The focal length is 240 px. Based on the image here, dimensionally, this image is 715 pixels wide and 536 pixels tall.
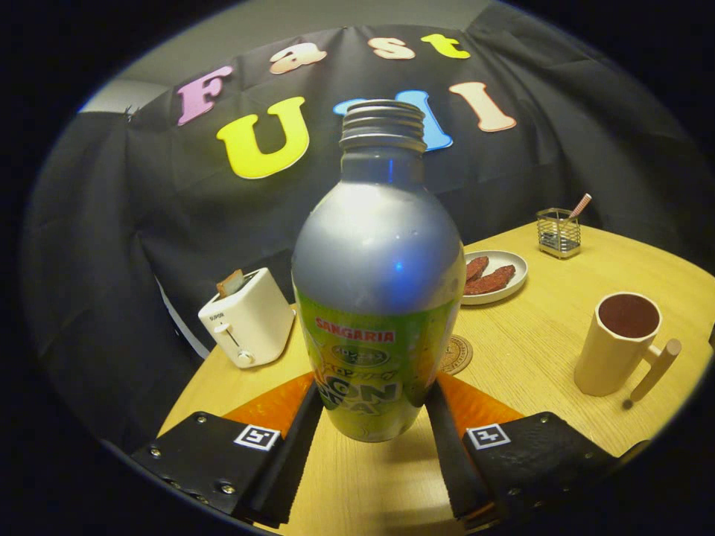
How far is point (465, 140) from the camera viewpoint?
67.5 centimetres

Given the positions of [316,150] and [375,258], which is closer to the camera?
[375,258]

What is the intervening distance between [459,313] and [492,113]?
87.2cm

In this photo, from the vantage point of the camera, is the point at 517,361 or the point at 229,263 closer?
the point at 517,361

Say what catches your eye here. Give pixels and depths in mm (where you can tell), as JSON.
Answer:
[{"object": "round coaster", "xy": [458, 353], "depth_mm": 307}, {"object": "bottle", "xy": [376, 298], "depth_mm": 68}, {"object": "tabletop", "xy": [547, 350], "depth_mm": 237}, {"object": "cream cup", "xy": [618, 342]}]

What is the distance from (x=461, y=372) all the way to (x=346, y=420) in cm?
22.9

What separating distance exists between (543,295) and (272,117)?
0.94m

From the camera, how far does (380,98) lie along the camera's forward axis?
63.9 centimetres

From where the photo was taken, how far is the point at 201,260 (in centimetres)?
73.6

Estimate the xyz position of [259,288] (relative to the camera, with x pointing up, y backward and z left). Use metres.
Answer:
(-0.045, -0.464, 0.198)

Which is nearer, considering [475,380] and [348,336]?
[348,336]

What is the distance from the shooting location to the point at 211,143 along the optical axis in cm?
63.8

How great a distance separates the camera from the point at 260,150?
2.181ft

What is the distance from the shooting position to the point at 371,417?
102 mm

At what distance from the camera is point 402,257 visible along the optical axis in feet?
0.22

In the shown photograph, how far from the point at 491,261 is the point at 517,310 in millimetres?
206

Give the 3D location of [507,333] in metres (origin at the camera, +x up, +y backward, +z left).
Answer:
(-0.112, -0.304, -0.224)

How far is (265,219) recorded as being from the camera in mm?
720
